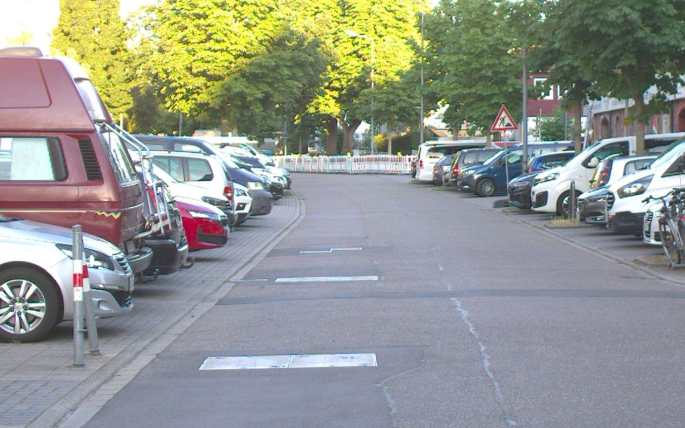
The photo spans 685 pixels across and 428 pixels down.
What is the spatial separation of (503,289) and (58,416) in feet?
35.7

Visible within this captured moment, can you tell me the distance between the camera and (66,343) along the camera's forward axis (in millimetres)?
16539

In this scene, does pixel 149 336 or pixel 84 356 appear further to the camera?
pixel 149 336

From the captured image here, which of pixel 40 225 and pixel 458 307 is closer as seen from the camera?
pixel 40 225

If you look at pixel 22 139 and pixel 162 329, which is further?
pixel 22 139

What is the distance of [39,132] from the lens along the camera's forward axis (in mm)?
19104

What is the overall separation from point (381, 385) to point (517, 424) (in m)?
2.07

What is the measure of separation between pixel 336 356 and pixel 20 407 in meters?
3.42

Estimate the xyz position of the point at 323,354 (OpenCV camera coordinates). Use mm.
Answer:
(-143, 1065, 15435)

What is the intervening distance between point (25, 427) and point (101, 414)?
0.65 m

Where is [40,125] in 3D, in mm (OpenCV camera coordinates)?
(-2865, -828, 19141)

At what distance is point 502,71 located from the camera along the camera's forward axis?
260 feet

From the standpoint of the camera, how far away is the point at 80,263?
54.4 ft

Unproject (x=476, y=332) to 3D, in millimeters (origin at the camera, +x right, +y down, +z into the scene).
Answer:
(1140, 999, 17081)

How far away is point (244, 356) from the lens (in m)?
15.5

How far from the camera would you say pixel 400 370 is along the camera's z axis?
14235mm

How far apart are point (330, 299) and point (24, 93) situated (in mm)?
4058

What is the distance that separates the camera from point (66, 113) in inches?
754

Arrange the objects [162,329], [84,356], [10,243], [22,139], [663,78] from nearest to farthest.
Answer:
[84,356] → [10,243] → [162,329] → [22,139] → [663,78]

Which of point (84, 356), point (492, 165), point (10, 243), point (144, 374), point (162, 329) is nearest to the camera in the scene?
point (144, 374)

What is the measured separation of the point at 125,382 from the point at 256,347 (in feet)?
7.67

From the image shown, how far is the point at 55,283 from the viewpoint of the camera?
16514 mm

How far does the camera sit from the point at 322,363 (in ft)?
48.9
